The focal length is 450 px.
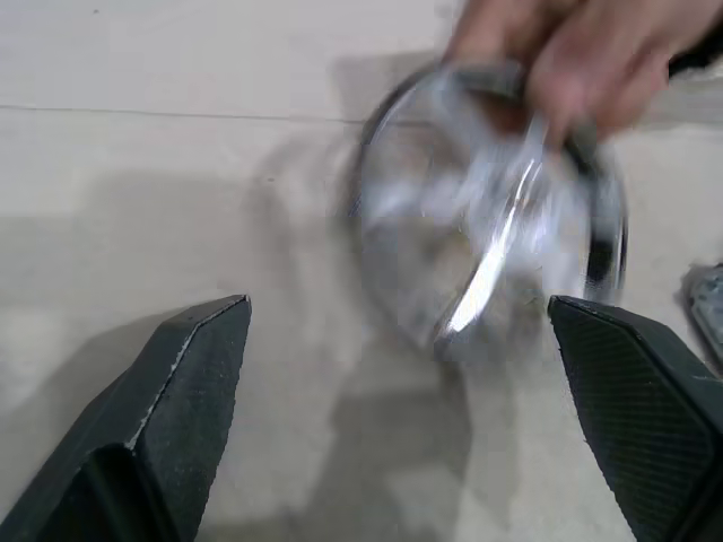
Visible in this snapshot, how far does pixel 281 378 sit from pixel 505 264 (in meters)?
0.062

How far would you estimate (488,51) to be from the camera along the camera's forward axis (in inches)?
4.71

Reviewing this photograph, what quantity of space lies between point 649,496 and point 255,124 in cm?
13.3

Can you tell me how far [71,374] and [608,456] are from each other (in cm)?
10.3

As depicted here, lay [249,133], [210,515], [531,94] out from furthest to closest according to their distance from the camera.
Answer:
[249,133]
[531,94]
[210,515]

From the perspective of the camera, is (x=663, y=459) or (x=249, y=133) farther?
(x=249, y=133)

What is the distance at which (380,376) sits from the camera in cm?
10.7

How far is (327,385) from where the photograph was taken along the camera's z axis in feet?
0.337

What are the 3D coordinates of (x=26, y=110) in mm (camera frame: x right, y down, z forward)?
(-90, -46, 118)

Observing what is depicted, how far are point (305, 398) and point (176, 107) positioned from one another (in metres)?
0.096

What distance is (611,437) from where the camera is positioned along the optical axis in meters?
0.077

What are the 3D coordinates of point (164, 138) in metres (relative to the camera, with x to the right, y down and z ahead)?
(-0.056, -0.040, 0.126)

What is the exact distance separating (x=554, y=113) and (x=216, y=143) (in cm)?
9.2

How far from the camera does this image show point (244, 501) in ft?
0.279

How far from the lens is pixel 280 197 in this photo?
0.410 ft

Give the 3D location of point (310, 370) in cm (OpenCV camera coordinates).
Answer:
(-1.2, 2.2, 10.3)

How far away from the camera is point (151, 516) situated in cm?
6.1

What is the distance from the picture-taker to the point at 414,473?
3.84 inches

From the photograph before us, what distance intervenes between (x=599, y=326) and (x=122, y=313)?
9.8 cm

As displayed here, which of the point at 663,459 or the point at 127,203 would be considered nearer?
the point at 663,459

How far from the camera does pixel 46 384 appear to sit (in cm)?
8.5

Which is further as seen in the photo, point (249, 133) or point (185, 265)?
point (249, 133)

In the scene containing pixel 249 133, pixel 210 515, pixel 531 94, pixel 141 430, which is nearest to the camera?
pixel 141 430
